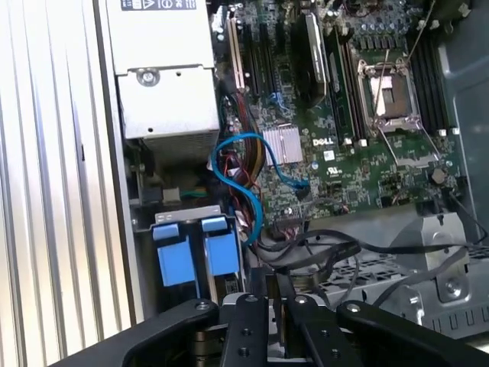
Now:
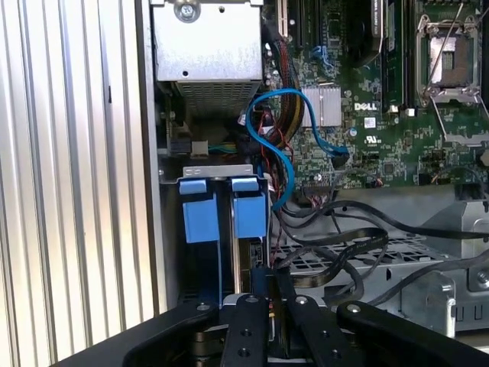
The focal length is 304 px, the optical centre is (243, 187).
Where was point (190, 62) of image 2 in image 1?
[154, 120]
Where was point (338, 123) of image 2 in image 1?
[300, 159]
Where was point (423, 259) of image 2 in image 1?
[394, 276]
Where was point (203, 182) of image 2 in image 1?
[175, 226]
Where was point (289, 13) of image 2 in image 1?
[243, 67]
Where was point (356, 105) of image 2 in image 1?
[314, 141]
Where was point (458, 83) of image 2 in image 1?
[400, 114]
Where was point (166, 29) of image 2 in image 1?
[130, 94]
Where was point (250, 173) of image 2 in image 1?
[218, 213]
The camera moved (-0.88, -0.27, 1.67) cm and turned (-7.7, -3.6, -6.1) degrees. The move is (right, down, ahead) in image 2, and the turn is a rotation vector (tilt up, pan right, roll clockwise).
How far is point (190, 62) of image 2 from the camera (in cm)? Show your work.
Same point in image 1: (154, 120)
Lens distortion: small
With the camera's turn undone = (154, 120) rotated by (7.7, 3.6, 6.1) degrees = (181, 69)
Parallax in x = 181 − 190 = -9 px, too small to triangulate
Depth by eye ≈ 17.6 cm
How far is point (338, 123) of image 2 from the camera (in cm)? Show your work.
Same point in image 1: (300, 159)
Lens distortion: small
With the camera's turn undone = (300, 159) rotated by (7.7, 3.6, 6.1) degrees = (326, 124)
Parallax in x = 326 − 338 = -12 px
Pixels from centre = 326 − 243 = 83 px
Depth = (focal length × move right − pixels from centre × move ahead) / parallax = (304 × (-0.88) − 83 × 1.67) / (-12) = (-267.52 − 138.61) / (-12) = -406.13 / (-12) = 33.8 cm
